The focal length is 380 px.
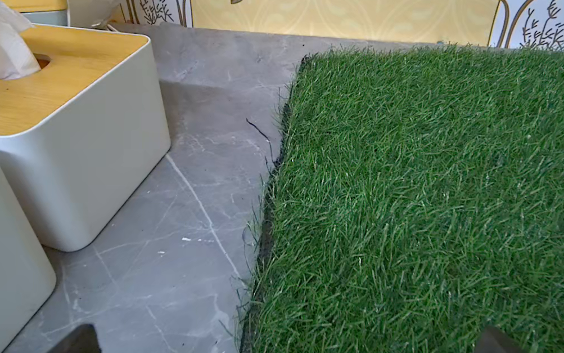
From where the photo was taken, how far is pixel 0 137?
201mm

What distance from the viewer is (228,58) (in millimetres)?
470

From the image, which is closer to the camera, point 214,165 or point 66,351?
point 66,351

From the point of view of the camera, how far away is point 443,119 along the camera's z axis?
1.100 feet

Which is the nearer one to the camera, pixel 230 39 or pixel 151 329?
pixel 151 329

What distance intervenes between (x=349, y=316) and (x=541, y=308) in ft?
0.338

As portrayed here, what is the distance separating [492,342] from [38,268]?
23.5cm

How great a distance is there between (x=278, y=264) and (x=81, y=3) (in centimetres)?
31.9

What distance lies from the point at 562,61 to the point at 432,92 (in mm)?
156

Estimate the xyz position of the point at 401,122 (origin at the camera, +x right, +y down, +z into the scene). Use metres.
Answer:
(0.107, -0.046, 0.335)

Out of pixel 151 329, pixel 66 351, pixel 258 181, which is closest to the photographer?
pixel 66 351

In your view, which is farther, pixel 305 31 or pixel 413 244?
pixel 305 31

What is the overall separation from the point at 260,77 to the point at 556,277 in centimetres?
31.9

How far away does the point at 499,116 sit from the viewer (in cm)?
33.3

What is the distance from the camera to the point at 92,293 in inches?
9.45

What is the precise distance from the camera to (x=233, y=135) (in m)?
0.351

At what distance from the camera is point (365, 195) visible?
10.80 inches

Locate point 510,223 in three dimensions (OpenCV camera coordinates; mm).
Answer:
(150, 27, 254)

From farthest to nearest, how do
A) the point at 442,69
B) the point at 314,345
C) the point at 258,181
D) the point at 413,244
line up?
1. the point at 442,69
2. the point at 258,181
3. the point at 413,244
4. the point at 314,345

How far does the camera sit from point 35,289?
0.230 metres

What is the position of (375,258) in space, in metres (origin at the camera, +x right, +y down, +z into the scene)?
(0.057, 0.045, 0.238)

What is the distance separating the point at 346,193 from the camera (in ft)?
0.908

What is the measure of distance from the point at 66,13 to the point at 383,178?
0.323 metres
